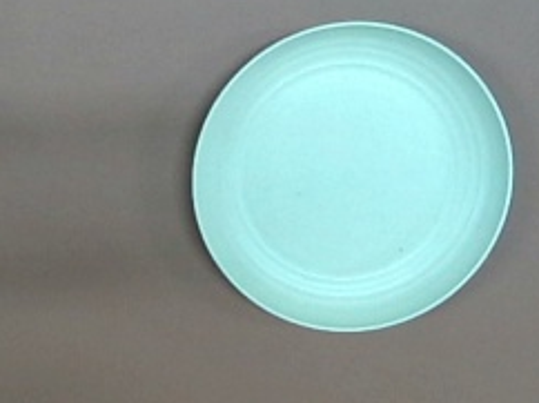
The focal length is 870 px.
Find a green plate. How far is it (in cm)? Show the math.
Pixel: (350, 179)
Edge pixels: (194, 177), (511, 177)
Span in pixels = 511 - 194 = 317 px
Actual span ≈ 22.1 cm
Depth = focal length × actual span / span in pixels = 870 × 22.1 / 317 = 60.7 cm
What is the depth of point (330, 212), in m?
0.629
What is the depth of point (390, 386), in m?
0.665
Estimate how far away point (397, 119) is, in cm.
61.0
